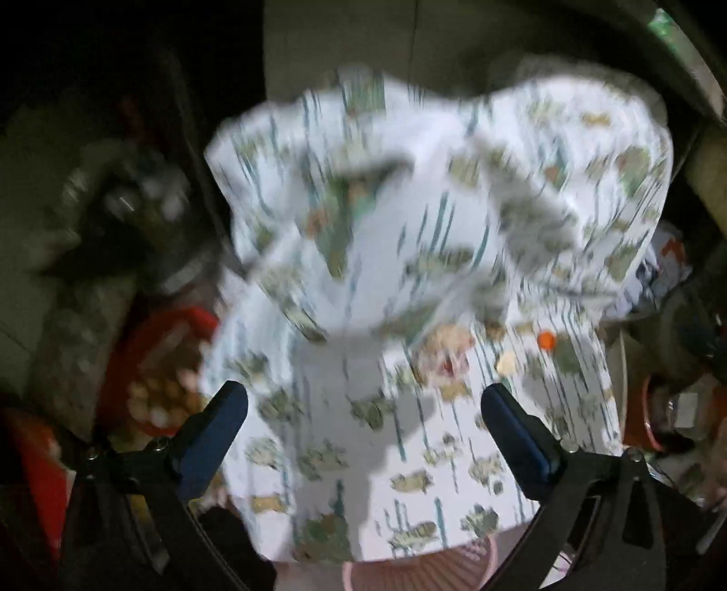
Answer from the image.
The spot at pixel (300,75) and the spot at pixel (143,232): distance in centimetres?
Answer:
43.7 centimeters
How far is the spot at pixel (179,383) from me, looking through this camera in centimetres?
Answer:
43.1 centimeters
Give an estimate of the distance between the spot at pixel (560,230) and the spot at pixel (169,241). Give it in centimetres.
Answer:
46.6 centimeters
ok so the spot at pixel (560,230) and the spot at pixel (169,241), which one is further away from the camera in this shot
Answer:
the spot at pixel (169,241)
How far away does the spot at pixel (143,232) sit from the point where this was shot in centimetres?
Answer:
28.5 centimeters
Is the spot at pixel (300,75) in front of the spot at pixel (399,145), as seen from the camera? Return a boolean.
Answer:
false
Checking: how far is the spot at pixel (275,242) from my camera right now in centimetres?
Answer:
21.2 centimeters
